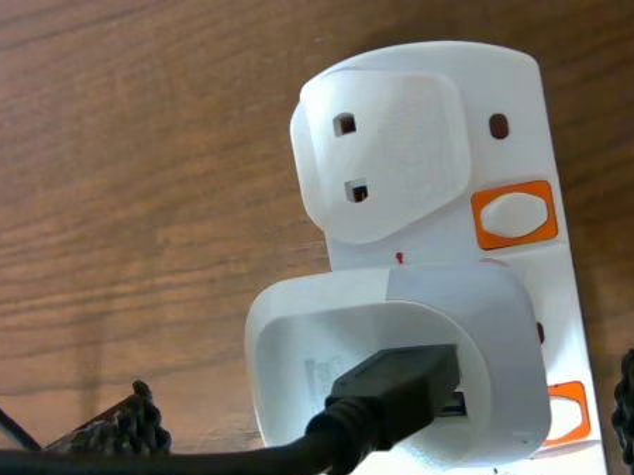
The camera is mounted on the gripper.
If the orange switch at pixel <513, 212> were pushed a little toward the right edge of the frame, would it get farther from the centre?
yes
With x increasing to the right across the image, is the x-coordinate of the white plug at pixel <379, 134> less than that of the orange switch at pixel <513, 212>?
yes
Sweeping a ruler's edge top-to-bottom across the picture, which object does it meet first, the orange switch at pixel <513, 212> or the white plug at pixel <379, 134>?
the white plug
